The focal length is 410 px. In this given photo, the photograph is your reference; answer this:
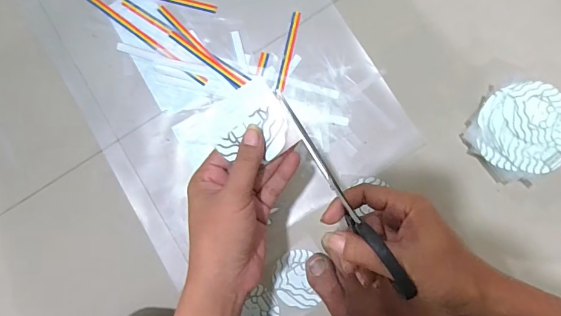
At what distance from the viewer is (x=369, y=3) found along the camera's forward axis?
52.5cm

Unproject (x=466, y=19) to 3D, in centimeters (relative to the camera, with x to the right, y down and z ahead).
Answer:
(22.5, -16.9, 51.1)

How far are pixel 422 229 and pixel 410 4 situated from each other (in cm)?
30.8

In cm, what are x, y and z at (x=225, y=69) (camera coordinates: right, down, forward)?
(-7.2, -11.3, 51.5)

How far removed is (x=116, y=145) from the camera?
51.2 centimetres

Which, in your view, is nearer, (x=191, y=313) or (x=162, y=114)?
(x=191, y=313)

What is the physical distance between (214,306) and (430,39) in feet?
1.344

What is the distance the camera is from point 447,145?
1.668ft

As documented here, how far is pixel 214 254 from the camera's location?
324mm

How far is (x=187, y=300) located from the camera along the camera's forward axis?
1.058 ft

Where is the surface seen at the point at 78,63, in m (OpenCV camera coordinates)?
(-0.270, -0.126, 0.516)

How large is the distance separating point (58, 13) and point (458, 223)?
1.885 feet

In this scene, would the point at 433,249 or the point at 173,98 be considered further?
the point at 173,98

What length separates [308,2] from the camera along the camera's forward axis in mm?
520

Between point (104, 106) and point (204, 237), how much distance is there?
0.287m

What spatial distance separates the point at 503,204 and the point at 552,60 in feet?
0.592

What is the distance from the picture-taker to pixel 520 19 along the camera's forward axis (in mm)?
508

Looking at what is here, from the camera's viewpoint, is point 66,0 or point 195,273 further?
point 66,0

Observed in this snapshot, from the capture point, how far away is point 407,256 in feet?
1.105

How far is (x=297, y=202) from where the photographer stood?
510mm
